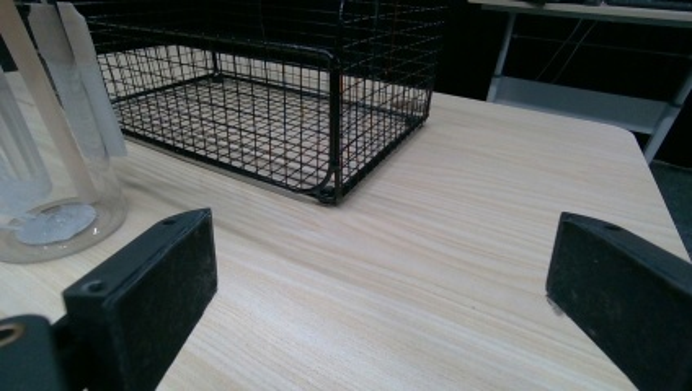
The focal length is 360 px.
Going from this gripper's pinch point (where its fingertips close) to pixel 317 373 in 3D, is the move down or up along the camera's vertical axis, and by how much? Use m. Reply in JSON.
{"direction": "down", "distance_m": 0.070}

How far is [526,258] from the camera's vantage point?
0.22 metres

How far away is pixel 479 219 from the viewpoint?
0.833 feet

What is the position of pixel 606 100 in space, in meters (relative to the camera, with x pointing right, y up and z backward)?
(1.200, 0.439, -1.619)

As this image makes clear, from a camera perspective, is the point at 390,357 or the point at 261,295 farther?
the point at 261,295

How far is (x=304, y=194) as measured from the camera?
25.8 cm

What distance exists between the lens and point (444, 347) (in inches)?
6.51

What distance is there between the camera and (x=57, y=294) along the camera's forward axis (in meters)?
0.18

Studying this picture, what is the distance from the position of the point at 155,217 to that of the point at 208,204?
3.4 centimetres

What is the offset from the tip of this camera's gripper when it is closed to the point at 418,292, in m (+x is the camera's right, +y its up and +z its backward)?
(0.031, -0.047, -0.081)

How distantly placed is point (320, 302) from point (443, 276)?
0.238 feet

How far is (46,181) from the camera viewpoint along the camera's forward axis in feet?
0.59

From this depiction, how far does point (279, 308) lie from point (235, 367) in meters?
0.04

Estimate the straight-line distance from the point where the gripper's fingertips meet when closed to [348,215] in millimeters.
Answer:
138

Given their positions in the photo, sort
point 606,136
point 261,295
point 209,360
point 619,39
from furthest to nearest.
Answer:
point 619,39
point 606,136
point 261,295
point 209,360

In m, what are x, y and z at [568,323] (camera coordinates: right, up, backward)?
(0.114, -0.065, -0.179)

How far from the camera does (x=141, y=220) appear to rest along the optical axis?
23.5 cm

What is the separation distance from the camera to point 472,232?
241mm

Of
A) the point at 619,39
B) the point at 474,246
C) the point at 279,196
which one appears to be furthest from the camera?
the point at 619,39

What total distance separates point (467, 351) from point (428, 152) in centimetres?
21.4

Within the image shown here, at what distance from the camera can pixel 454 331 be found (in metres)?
0.17

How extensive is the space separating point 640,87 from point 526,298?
6.362 ft

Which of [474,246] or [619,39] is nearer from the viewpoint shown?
[474,246]

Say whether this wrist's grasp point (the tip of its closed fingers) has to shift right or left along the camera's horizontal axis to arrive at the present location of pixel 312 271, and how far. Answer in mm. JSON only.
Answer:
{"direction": "left", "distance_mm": 28}

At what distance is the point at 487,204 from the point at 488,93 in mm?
1776

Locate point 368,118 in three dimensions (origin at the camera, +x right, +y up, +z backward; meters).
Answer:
(0.027, 0.091, -0.418)

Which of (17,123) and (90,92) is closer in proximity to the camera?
(17,123)
